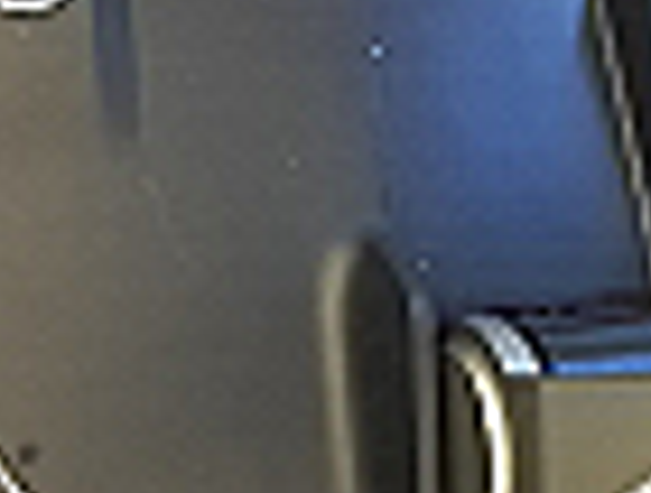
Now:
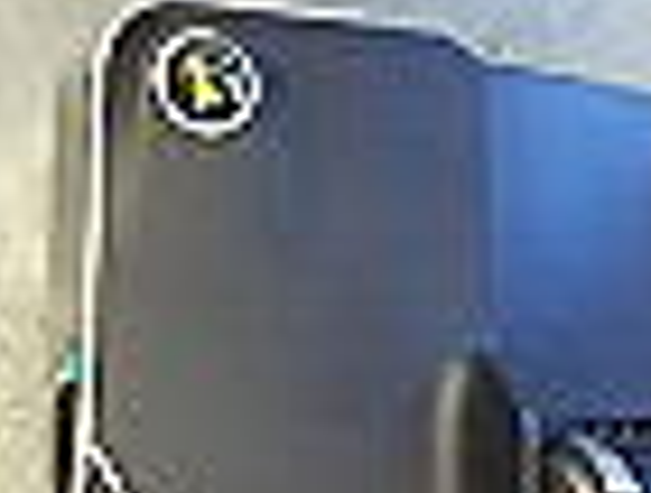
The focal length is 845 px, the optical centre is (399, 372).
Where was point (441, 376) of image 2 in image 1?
[323, 265]
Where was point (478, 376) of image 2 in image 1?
[366, 263]
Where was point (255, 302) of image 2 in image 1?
[99, 195]
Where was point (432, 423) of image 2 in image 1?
[316, 317]
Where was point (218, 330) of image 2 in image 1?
[57, 228]
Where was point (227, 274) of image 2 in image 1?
[63, 165]
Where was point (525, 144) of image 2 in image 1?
[417, 12]
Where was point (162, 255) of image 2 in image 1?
out of view
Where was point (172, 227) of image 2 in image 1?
out of view
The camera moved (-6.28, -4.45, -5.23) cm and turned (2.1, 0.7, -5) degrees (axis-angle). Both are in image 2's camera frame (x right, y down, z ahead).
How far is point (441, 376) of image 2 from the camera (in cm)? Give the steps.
Same point in image 1: (323, 265)
Lens distortion: small
Without the rotation = (323, 265) rotated by (-2.1, -0.7, 5) degrees = (321, 290)
Disparity in x = 321 - 441 = -120 px
Pixels from centre = 321 - 399 = -78 px
Depth = (focal length * move right - pixels from centre * move ahead) / disparity = (845 * (-6.28) - (-78) * (-5.23)) / (-120) = (-5306.6 - 407.94) / (-120) = -5714.54 / (-120) = 47.6 cm
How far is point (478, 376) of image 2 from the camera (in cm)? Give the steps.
Same point in image 1: (366, 263)
Lens distortion: small
Without the rotation = (366, 263) rotated by (-2.1, -0.7, 5) degrees = (364, 291)
Disparity in x = 364 - 478 = -114 px
Pixels from centre = 364 - 399 = -35 px
Depth = (focal length * move right - pixels from centre * move ahead) / disparity = (845 * (-6.28) - (-35) * (-5.23)) / (-114) = (-5306.6 - 183.05) / (-114) = -5489.65 / (-114) = 48.2 cm
